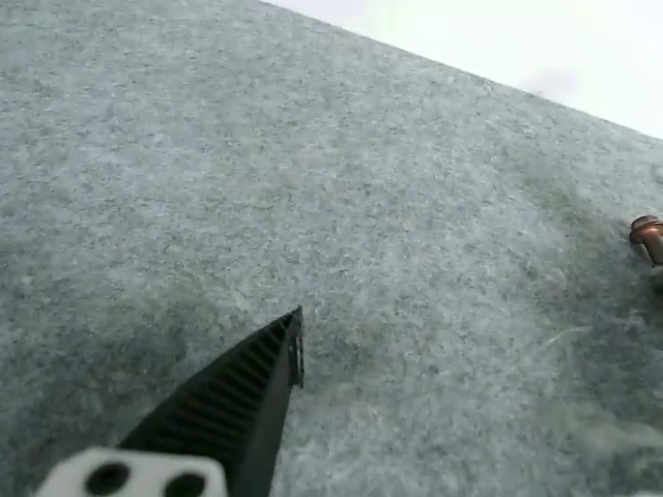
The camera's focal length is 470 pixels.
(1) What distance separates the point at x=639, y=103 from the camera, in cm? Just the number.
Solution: 37.9
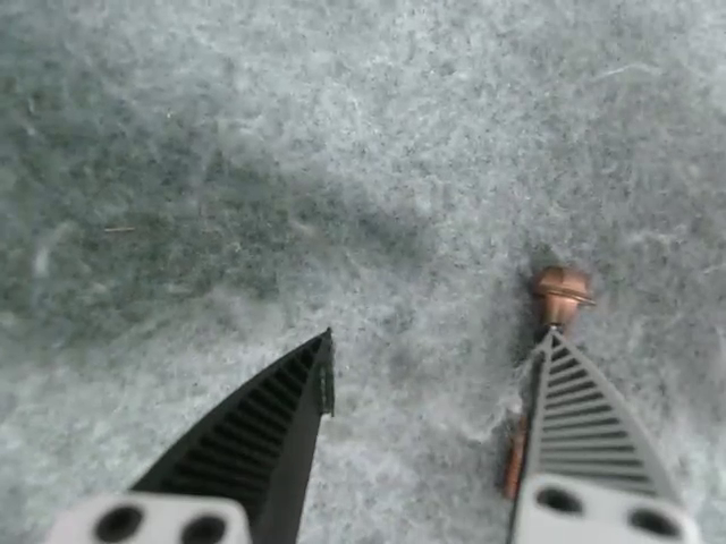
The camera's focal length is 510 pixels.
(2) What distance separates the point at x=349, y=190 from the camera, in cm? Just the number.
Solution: 14.9
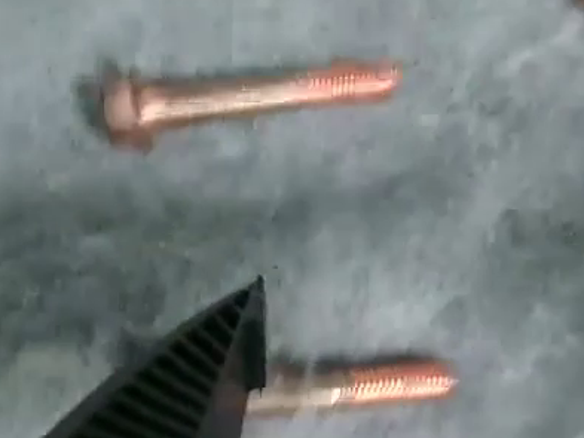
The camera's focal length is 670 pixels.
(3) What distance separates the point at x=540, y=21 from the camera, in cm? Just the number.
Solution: 18.6
